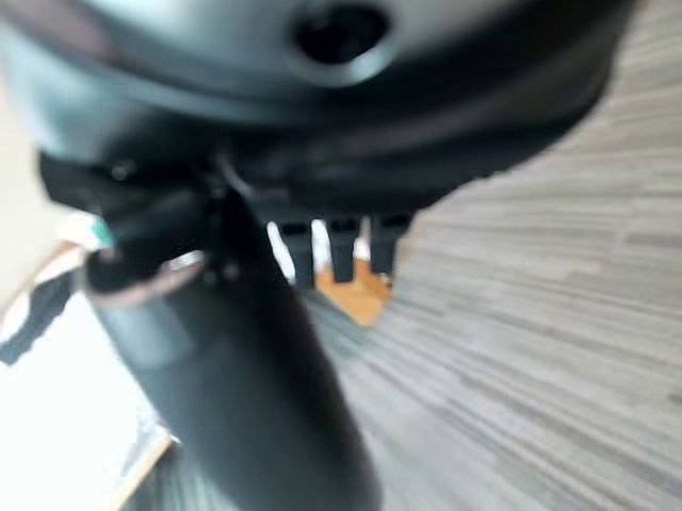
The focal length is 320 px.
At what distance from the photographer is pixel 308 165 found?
0.182 ft

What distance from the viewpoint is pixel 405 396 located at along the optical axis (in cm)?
78.3

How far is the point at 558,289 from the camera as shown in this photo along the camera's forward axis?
67.3 centimetres

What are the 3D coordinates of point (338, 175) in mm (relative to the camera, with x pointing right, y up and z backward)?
(0, 16, -57)

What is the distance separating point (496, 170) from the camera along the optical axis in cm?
6.2

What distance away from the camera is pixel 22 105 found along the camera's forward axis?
0.162 ft

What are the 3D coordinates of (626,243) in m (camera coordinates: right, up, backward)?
(0.562, 0.046, -0.630)

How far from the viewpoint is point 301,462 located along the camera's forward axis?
0.257ft

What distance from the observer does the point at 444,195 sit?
70mm

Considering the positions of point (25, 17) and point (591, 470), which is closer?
point (25, 17)

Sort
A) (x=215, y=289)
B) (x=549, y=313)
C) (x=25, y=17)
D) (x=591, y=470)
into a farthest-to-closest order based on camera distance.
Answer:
(x=549, y=313) > (x=591, y=470) > (x=215, y=289) > (x=25, y=17)

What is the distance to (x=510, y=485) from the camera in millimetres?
544

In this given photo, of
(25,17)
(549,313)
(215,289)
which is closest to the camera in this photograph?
(25,17)

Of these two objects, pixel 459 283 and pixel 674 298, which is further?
pixel 459 283

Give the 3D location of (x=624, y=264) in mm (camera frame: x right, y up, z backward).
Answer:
(542, 4, -610)

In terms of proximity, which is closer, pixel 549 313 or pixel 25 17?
pixel 25 17

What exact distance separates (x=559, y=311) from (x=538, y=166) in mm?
453

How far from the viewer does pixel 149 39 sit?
4.1 centimetres

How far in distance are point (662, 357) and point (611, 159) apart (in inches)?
18.93

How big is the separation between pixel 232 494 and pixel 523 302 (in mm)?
764

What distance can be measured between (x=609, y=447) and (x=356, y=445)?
1.994 feet

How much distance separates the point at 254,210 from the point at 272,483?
6.6cm

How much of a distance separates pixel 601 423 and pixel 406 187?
657 millimetres
